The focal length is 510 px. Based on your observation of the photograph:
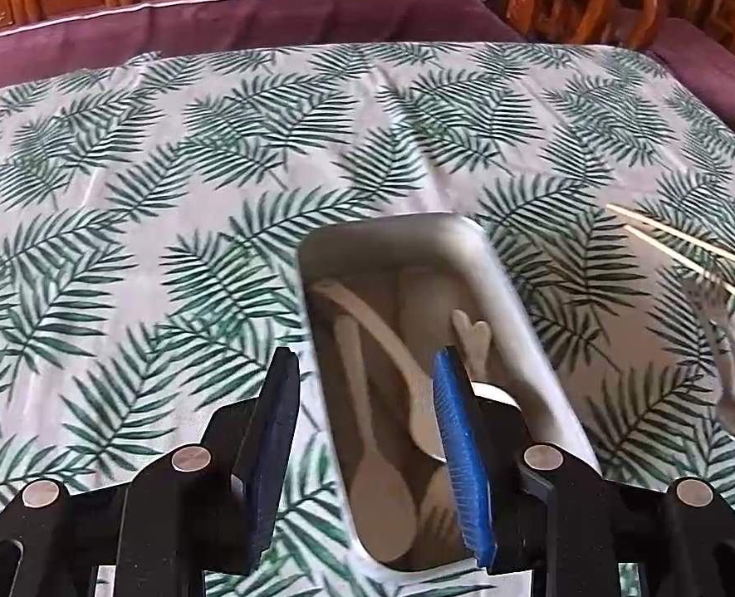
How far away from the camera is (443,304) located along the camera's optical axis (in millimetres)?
346

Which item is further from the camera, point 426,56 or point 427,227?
point 426,56

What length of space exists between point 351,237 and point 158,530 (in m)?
0.27

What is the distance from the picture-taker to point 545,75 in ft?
1.91

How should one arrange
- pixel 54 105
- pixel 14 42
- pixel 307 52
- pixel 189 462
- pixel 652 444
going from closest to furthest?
pixel 189 462 < pixel 652 444 < pixel 54 105 < pixel 307 52 < pixel 14 42

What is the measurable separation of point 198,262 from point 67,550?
1.007 ft

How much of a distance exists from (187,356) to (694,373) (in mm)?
355

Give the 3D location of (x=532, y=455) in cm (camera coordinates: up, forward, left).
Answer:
(-2.6, 7.9, -2.7)

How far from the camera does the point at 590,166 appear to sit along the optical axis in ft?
1.53

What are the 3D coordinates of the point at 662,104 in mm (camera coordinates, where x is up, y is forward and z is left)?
(253, 577, -406)

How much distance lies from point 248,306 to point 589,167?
0.35 meters

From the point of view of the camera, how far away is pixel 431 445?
0.923 ft

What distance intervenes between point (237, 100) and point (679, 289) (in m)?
0.47

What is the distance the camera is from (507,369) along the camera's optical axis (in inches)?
12.24

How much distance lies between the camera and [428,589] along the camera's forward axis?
23.4 cm

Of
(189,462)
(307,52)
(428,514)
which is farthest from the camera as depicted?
(307,52)

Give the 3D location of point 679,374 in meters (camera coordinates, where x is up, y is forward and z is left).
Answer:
(-0.062, 0.320, -0.225)

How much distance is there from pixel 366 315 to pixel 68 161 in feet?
1.09

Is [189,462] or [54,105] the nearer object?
[189,462]

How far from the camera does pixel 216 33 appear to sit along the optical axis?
33.22 inches

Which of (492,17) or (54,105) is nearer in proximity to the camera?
(54,105)

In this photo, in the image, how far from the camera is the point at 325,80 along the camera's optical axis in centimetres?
53.3

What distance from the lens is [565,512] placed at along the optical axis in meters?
0.07
